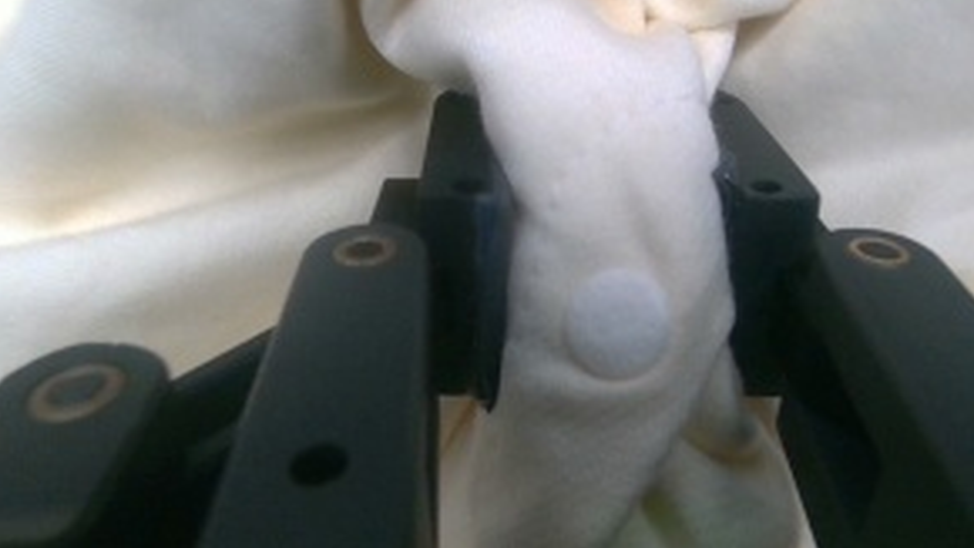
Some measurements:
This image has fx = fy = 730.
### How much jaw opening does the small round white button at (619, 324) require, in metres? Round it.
0.01 metres

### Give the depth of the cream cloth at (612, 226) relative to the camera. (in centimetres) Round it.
8 centimetres

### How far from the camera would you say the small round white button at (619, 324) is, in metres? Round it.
0.08 metres

